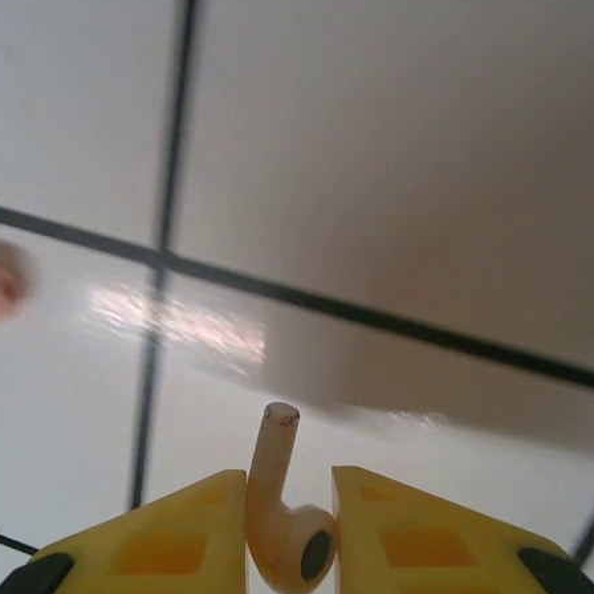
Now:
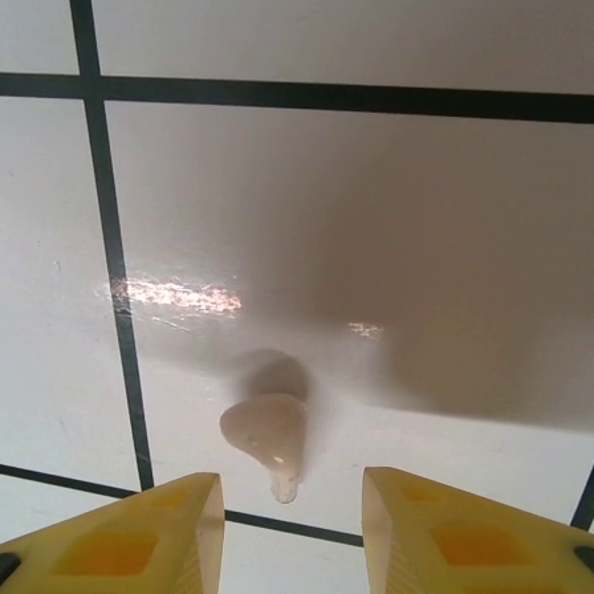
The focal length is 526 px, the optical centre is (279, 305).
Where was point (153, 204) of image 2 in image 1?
[192, 356]
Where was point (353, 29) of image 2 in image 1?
[384, 272]
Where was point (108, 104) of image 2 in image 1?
[172, 274]
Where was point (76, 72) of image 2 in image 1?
[151, 245]
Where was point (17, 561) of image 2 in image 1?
on the gripper
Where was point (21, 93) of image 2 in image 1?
[100, 249]
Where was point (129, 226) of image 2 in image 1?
[167, 367]
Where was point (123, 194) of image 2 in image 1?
[168, 342]
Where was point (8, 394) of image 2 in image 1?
[18, 474]
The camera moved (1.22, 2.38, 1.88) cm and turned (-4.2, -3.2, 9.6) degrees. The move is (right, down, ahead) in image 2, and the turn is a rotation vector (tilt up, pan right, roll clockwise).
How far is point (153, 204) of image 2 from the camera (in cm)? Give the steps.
Match in image 1: (192, 356)
Lens distortion: small
Without the rotation = (192, 356) rotated by (4.2, 3.2, -9.6) degrees = (229, 328)
Shift in y = 328 − 204 = 124 px
Pixels from centre = 328 − 305 = 23 px
Depth = (focal length × move down − pixels from centre × move ahead) ÷ shift = (526 × 2.38 − 23 × 1.88) ÷ 124 = (1251.88 − 43.24) ÷ 124 = 1208.64 ÷ 124 = 9.7 cm
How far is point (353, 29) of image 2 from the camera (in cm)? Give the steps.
Match in image 1: (384, 272)
Lens distortion: small
Without the rotation = (384, 272) rotated by (4.2, 3.2, -9.6) degrees = (405, 213)
Shift in y = 213 − 29 = 184 px
Pixels from centre = 213 − 305 = -92 px
Depth = (focal length × move down − pixels from centre × move ahead) ÷ shift = (526 × 2.38 − (-92) × 1.88) ÷ 184 = (1251.88 − (-172.96)) ÷ 184 = 1424.84 ÷ 184 = 7.7 cm
